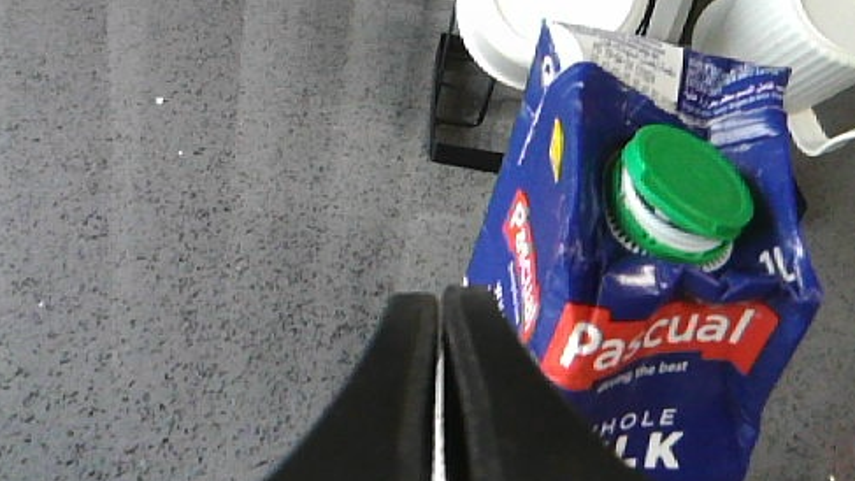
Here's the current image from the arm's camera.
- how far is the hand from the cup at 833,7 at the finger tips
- 0.358 m
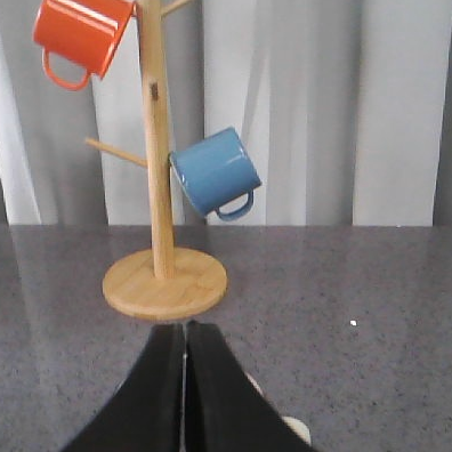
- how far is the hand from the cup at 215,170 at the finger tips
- 0.406 m
